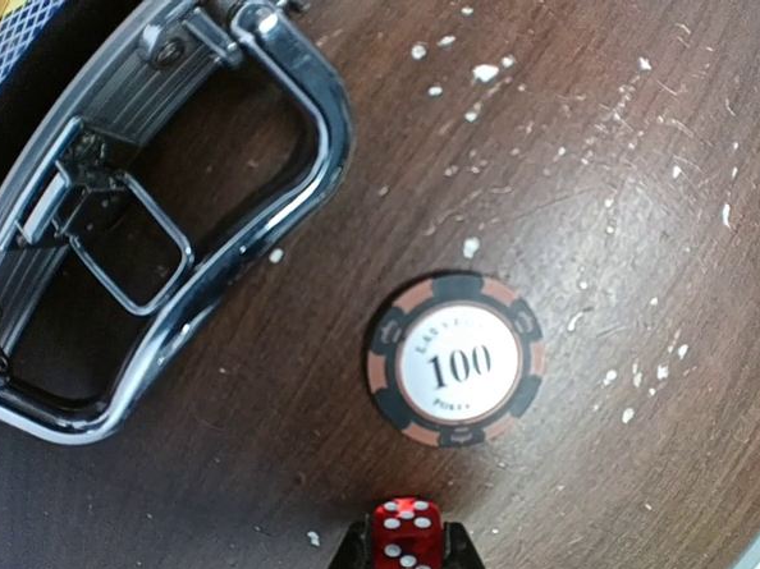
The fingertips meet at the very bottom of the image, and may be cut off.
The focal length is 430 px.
Query: Can you tell me the distance from the gripper's fingers to the red die at (407, 537), in m?
Result: 0.008 meters.
